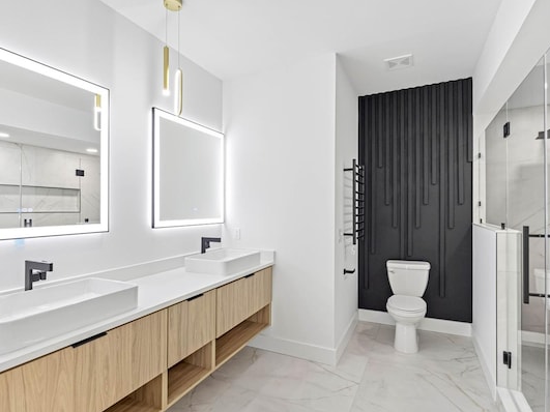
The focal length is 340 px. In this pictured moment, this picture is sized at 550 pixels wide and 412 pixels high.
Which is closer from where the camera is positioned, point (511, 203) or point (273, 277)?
point (511, 203)

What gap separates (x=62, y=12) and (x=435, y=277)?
148 inches

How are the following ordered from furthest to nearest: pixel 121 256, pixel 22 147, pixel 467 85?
pixel 467 85 > pixel 121 256 > pixel 22 147

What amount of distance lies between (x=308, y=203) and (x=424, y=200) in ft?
4.70

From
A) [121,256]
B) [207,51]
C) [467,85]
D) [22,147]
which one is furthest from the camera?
[467,85]

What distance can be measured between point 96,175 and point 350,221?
227cm

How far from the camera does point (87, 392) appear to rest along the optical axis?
4.53 feet

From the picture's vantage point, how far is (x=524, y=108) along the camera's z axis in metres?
2.07

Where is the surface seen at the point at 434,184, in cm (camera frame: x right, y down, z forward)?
(163, -22, 352)

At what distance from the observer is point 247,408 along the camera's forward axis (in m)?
2.18

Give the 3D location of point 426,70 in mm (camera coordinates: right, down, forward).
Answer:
(1385, -1242, 3140)

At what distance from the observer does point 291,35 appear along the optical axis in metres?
2.49

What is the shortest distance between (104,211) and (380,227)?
9.15 ft

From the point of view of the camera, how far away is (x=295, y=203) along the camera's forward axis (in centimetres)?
295

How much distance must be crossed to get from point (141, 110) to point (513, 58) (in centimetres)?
236

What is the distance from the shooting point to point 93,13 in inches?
78.6

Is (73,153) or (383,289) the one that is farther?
(383,289)

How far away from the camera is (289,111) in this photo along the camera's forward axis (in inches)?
117

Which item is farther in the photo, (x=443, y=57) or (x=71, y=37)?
(x=443, y=57)

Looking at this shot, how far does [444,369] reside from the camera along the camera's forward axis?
2728 millimetres

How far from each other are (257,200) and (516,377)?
7.29ft

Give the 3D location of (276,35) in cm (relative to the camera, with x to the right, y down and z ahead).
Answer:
(1, -126, 249)

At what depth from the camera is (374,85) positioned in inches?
137
